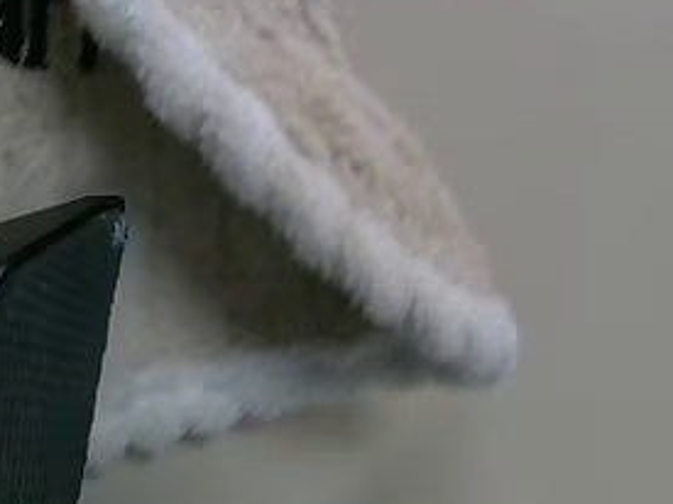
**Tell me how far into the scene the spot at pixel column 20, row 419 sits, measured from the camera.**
roughly 3.0 inches

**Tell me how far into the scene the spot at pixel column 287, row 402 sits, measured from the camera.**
roughly 4.8 inches

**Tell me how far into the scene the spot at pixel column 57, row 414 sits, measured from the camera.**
roughly 3.3 inches

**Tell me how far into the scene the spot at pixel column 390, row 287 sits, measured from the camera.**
roughly 4.6 inches

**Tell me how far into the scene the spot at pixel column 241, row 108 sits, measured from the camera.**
roughly 4.0 inches

